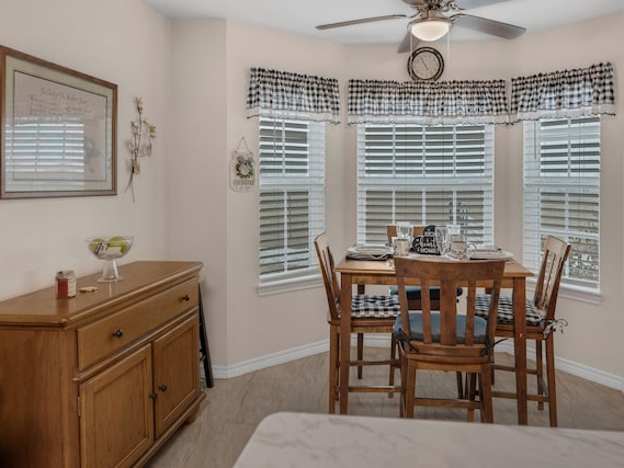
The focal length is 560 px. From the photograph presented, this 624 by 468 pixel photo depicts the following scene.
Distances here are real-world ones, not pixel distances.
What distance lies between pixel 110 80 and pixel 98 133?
36 centimetres

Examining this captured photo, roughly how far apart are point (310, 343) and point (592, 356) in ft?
6.68

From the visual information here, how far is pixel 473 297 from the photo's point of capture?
2.53m

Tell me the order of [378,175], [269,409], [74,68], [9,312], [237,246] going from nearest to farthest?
[9,312], [74,68], [269,409], [237,246], [378,175]

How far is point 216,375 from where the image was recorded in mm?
3929

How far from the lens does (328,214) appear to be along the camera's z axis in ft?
14.9

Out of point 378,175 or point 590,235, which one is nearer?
point 590,235

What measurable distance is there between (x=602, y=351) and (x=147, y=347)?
3062mm

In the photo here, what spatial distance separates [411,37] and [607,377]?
103 inches

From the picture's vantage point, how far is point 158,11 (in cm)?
367

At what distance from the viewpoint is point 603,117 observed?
3.82 meters

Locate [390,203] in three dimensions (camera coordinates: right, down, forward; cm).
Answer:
(65, -25, 467)

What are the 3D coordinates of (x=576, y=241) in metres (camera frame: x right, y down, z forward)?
(1.90, 0.06, 4.07)

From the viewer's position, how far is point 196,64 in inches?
152

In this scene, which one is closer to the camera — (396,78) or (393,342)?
(393,342)

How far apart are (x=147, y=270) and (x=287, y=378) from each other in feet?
4.75

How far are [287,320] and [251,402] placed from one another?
3.11 ft

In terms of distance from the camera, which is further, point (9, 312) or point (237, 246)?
point (237, 246)

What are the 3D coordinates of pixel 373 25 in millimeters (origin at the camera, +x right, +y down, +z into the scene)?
(445, -1513, 4092)

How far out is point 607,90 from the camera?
3.74m

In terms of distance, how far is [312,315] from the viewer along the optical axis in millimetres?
4481

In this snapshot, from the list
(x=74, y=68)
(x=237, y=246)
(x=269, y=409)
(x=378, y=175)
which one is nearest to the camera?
(x=74, y=68)

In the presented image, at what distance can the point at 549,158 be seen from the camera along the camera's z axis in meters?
4.21
